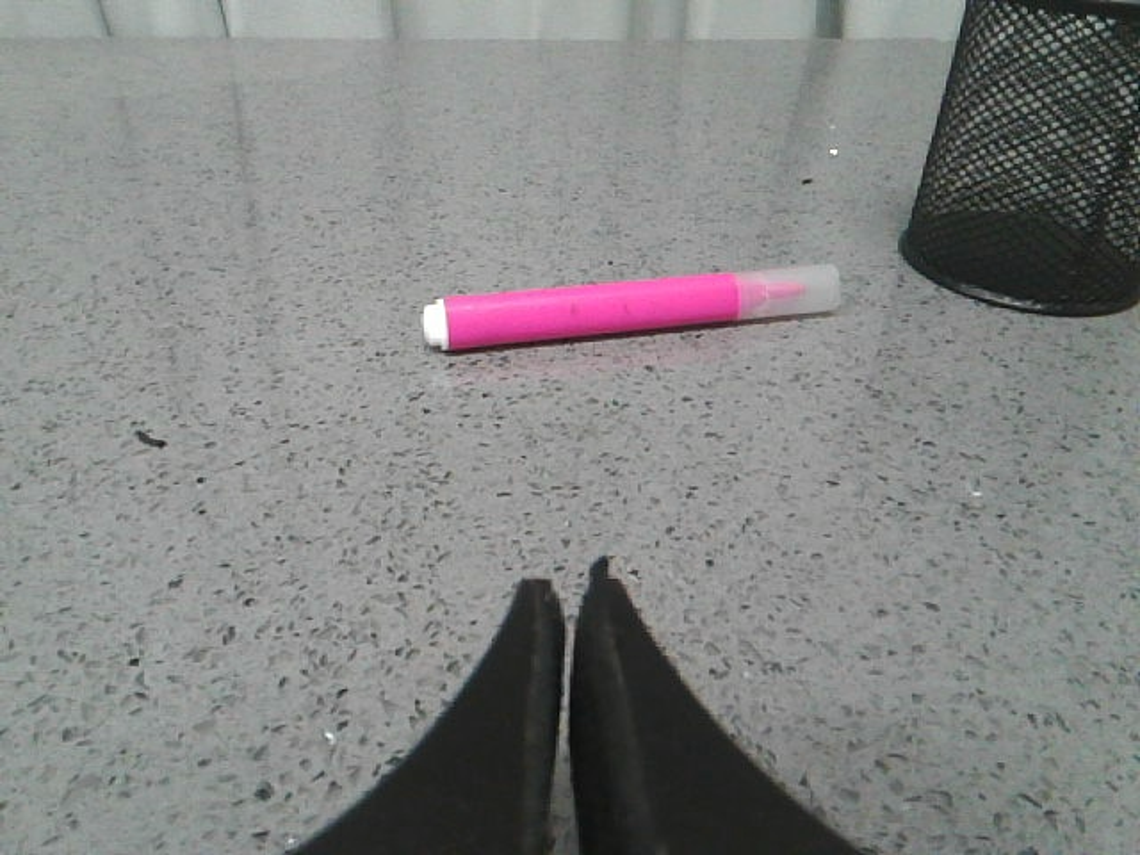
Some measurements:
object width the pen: 16 mm.
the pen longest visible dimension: 135 mm.
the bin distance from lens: 262 mm.
